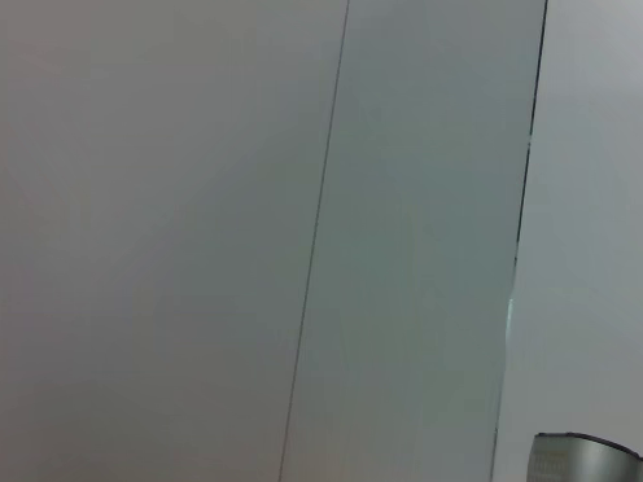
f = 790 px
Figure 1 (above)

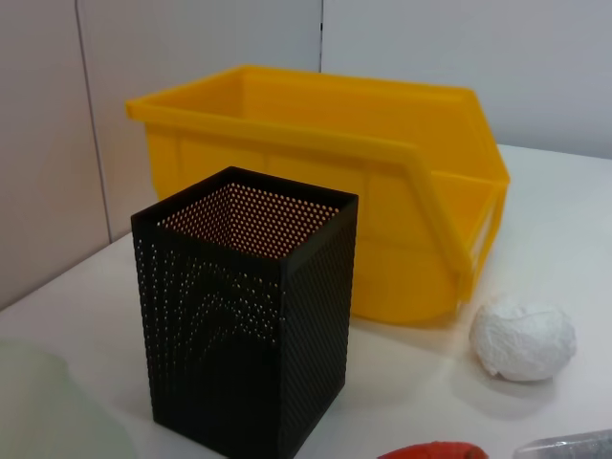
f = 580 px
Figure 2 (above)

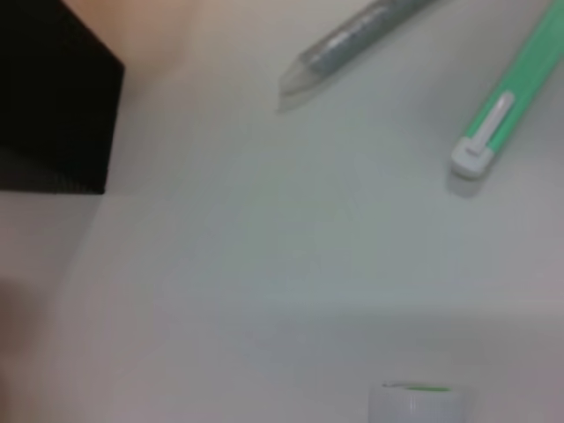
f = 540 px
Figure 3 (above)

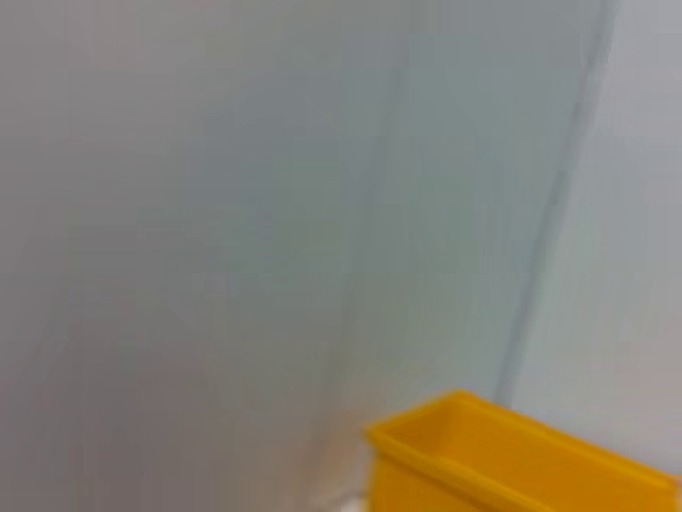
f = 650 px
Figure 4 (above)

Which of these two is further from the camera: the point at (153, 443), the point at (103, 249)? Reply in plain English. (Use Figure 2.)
The point at (103, 249), by depth.

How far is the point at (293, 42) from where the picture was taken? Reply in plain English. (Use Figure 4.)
Roughly 42.9 centimeters from the viewpoint.

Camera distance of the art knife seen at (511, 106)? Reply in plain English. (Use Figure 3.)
22.9 centimeters.

